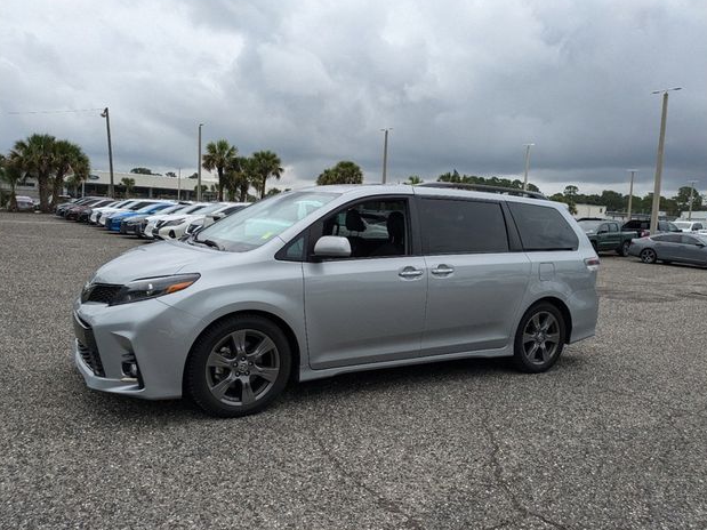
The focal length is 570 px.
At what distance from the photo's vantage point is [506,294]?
494 centimetres

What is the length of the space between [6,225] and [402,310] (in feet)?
86.4

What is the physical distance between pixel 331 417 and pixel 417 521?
134cm

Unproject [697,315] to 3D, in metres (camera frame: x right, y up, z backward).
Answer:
(5.60, -0.83, -9.21)

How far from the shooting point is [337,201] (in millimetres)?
4371

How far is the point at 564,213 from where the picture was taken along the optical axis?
18.9 feet

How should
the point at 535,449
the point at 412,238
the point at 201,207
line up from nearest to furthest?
the point at 535,449 < the point at 412,238 < the point at 201,207

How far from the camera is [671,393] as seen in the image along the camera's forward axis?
4.76 meters

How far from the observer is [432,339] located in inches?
182

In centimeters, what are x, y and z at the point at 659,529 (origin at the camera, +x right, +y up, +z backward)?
(136, -117, -251)

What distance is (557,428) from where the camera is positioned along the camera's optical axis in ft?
12.8

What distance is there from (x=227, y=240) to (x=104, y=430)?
160 cm

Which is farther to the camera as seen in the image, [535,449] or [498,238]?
[498,238]

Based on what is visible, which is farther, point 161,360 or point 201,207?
point 201,207

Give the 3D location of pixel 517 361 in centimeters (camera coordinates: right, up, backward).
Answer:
(150, -88, -517)

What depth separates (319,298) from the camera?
4037 millimetres

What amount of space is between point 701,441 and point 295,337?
2479 millimetres

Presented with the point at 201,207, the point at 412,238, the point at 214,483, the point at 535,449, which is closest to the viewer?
the point at 214,483

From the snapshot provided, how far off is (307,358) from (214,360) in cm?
68

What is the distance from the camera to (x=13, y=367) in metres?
4.74

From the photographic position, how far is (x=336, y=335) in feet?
13.6

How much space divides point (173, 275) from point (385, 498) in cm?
193

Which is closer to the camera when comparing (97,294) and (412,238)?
(97,294)
